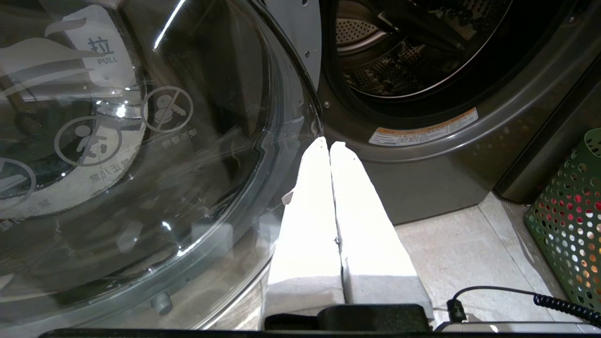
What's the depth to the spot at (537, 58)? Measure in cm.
~58cm
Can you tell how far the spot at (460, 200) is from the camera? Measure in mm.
~889mm
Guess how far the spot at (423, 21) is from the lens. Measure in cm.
~95cm
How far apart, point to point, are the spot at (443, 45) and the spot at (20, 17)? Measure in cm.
~92cm
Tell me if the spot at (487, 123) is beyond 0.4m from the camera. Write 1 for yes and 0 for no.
1
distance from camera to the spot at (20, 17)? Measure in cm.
~35cm
